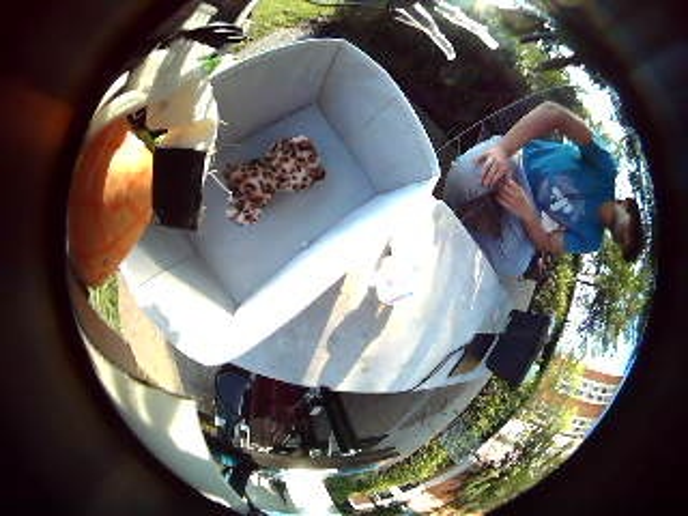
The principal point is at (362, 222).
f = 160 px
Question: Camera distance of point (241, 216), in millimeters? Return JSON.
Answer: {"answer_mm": 166}

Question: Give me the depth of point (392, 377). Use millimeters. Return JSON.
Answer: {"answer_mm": 396}

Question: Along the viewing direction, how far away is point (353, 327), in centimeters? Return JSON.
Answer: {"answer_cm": 32.5}

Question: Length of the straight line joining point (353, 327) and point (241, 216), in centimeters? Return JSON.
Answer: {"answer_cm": 30.2}

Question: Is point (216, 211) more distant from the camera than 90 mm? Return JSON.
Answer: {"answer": true}

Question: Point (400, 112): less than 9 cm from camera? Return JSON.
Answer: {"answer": false}

